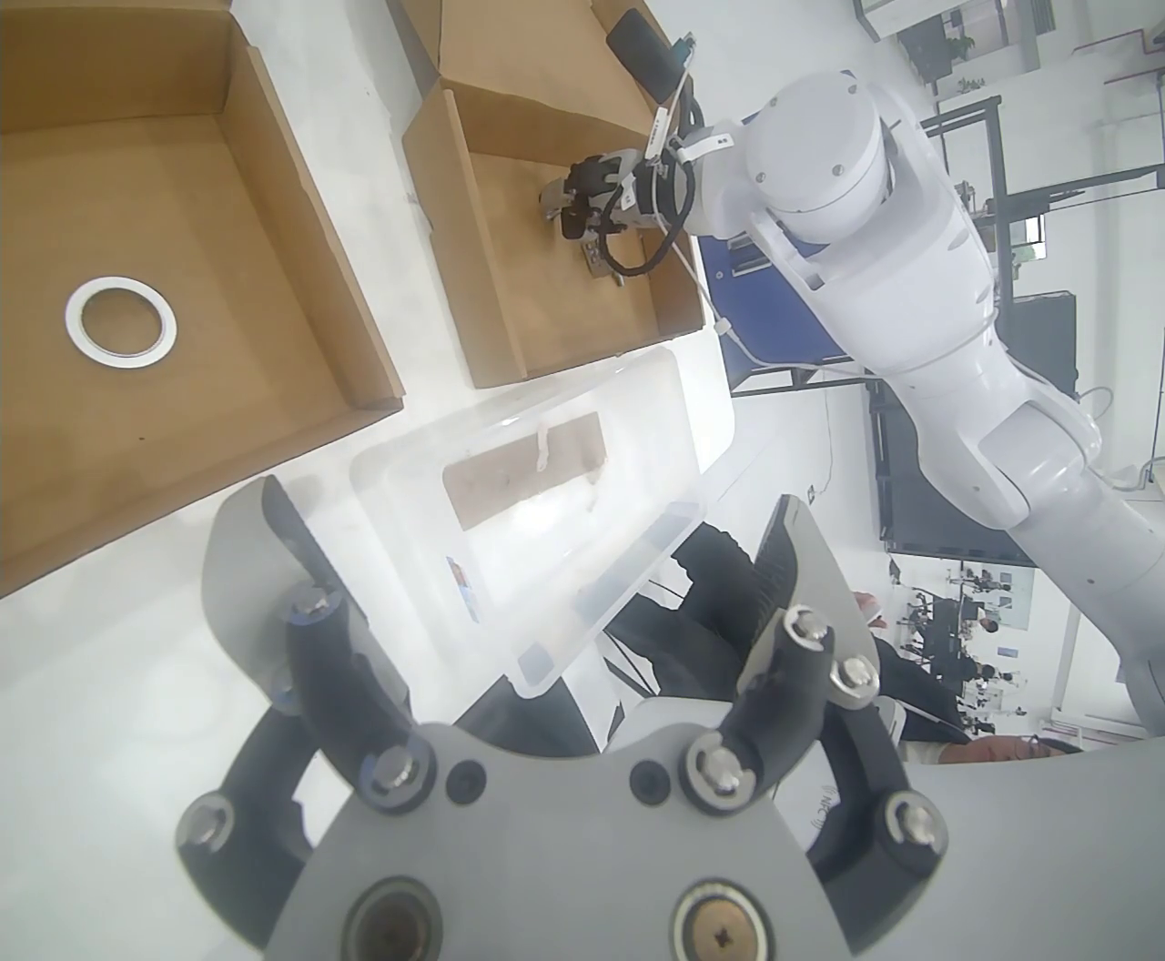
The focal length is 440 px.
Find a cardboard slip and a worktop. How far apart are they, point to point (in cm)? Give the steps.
Cardboard slip: at (510, 464), depth ≈ 42.5 cm
Worktop: at (119, 637), depth ≈ 23.2 cm
Difference across the image ≈ 22.7 cm
Depth difference = 42.5 - 23.2 = 19.3 cm
Total distance = √(difference across the image² + depth difference²) = √(22.7² + 19.3²) = 29.8 cm
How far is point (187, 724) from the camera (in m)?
0.25
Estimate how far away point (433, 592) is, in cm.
36.9
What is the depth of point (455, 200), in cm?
32.2
